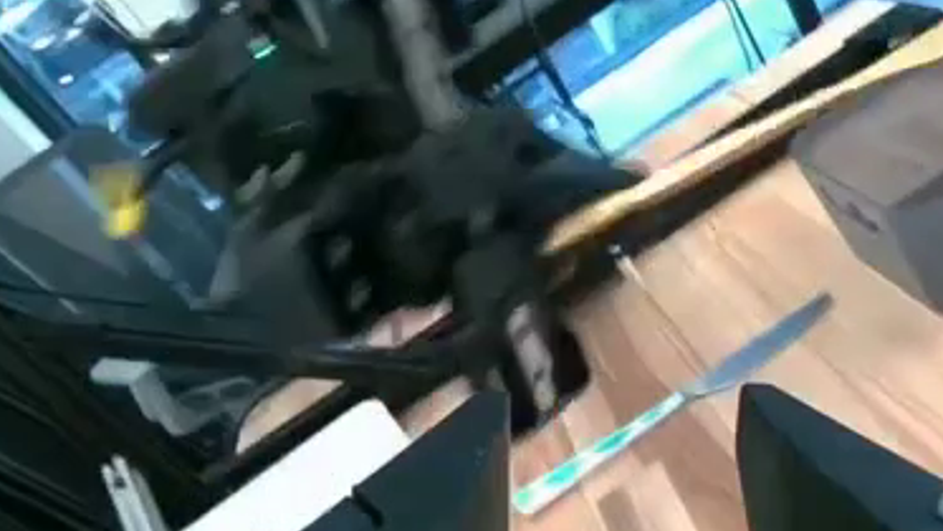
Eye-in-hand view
How far is the knife from the end of the gripper fingers? In centimeters, please. Use a full sentence. The straight-line distance between the gripper tips and the knife is 41.5cm.
Please estimate how far the teal-and-white striped handle lies ahead of the gripper tips along its pointing axis. In centimeters, please. Use a full sentence. The approach depth from the fingertips to the teal-and-white striped handle is about 34.3cm.
